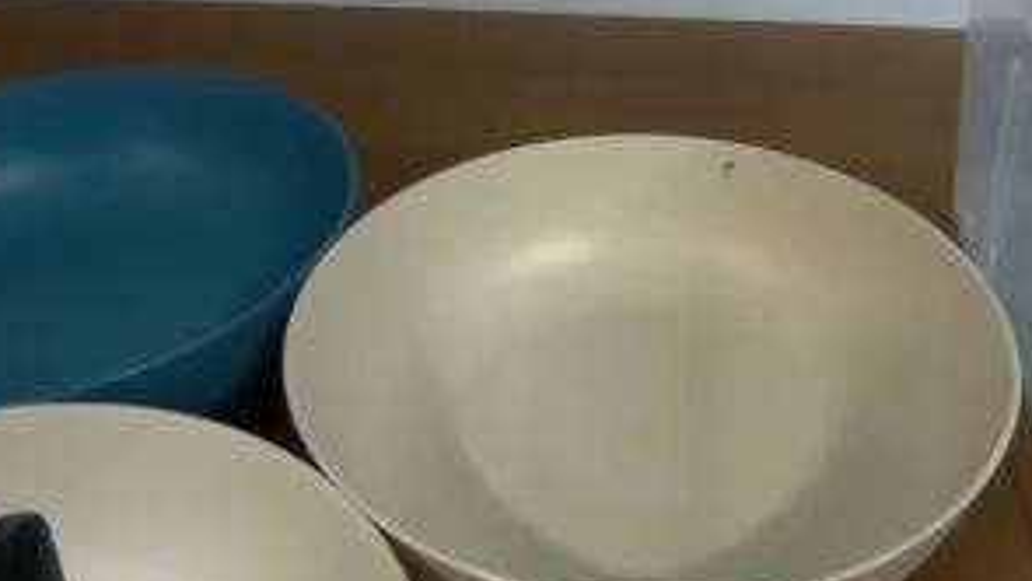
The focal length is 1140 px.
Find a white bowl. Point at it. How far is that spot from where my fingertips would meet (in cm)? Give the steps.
Where the fingertips would meet: at (616, 573), depth ≈ 9.5 cm
White bowl: at (648, 362), depth ≈ 37.1 cm
Ahead = object depth − fingertip depth = 37.1 − 9.5 = 27.6 cm
Right of the fingertips ≈ 0.8 cm
Down from the fingertips ≈ 2.9 cm
Straight-line distance = √(ahead² + right² + down²) = √(27.6² + 0.8² + 2.9²) = 27.8 cm
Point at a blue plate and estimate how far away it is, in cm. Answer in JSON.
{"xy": [43, 243], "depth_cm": 42.6}
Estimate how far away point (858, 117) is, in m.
0.528
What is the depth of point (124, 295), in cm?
40.3
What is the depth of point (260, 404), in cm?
35.3
